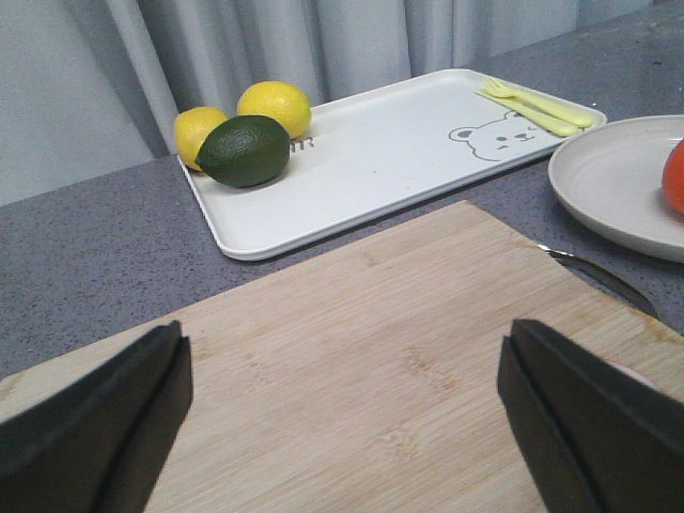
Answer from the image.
1. The plate located at (381, 150), relative to the gripper: left side or right side?
Easy: right.
2. Does the faint bear drawing lie on the left-hand or right-hand side of the gripper?
It's right for the faint bear drawing.
3. Say the depth of the plate located at (381, 150). Report lengths in cm.
Somewhere near 52.1 cm.
